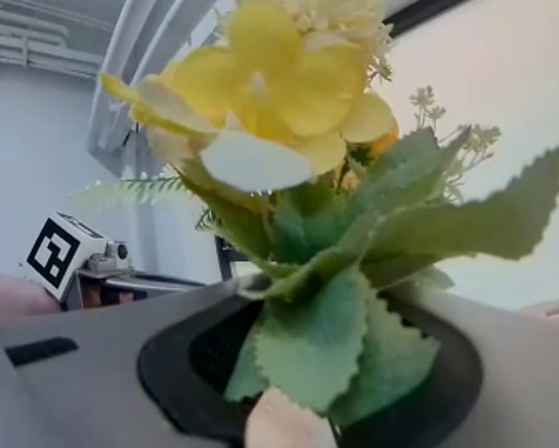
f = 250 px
What distance separates point x=513, y=149 from point x=366, y=263? (in meters) Use a full sentence.
The actual distance between point x=513, y=149 and point x=366, y=263 is close to 0.924 m.
In this picture, how far from the camera is point x=105, y=227? (in meters) Use a full sentence.
In this image, the depth of point x=105, y=227 is roughly 2.237 m.
Of point x=132, y=137 and point x=513, y=149, is the latter farther from the camera? Return a boolean.
false
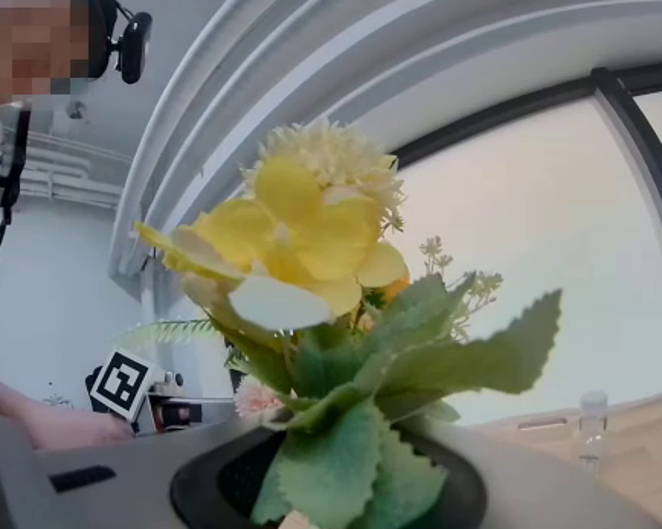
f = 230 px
What distance separates point x=145, y=285 from point x=470, y=144? (in meters) Use a full sentence.
The actual distance between point x=145, y=285 and point x=470, y=144 is close to 2.647 m.
In this picture, how far from the camera is point x=441, y=156? (in meters) Use a full sentence.
In this image, the depth of point x=441, y=156 is roughly 0.950 m.
Of point x=138, y=136 and point x=470, y=144, is the latter farther from the camera? Return a boolean.
false
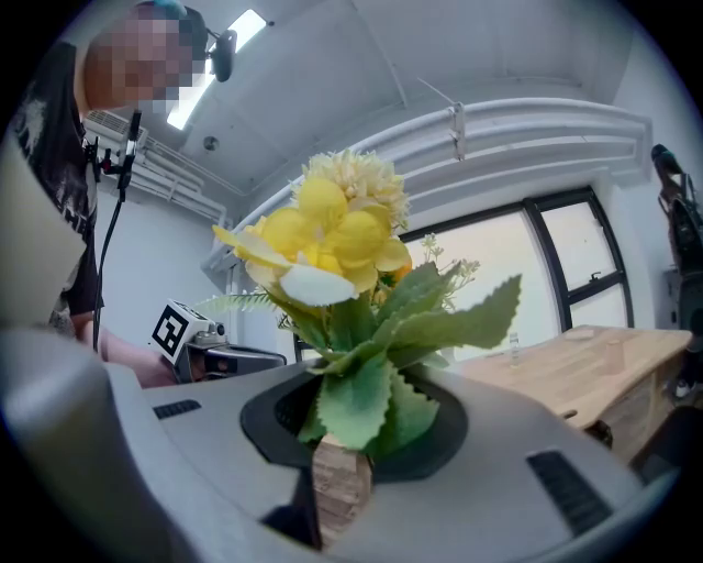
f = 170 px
What distance separates point x=435, y=131 from point x=424, y=192? (in meters) Use a full sentence.
The actual distance between point x=435, y=131 and point x=424, y=192 is close to 0.496 m.
In this picture, how far from the camera is point x=207, y=236? (in meters) Use a full sentence.
In this image, the depth of point x=207, y=236 is roughly 1.979 m.
Of point x=435, y=131 and point x=216, y=352, is the latter farther from the camera? Return a boolean.
false
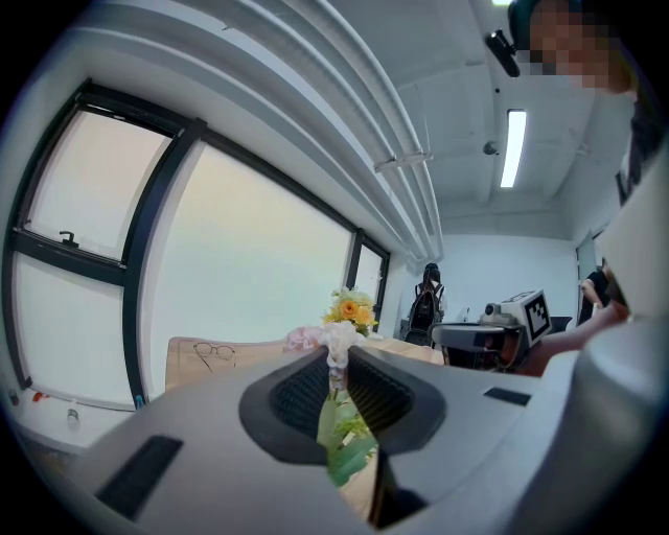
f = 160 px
What distance separates point x=396, y=336 from point x=452, y=278? (in meters) Use a full sentence.
The actual distance between point x=396, y=336 and point x=452, y=278 is close to 1.659 m.
In this picture, how far from the camera is point x=273, y=152? (in meters) Use a full sentence.
In this image, the depth of point x=273, y=152 is roughly 0.811 m.
Of point x=456, y=293 and point x=366, y=392, is the latter farther from the camera? Return a boolean.
false
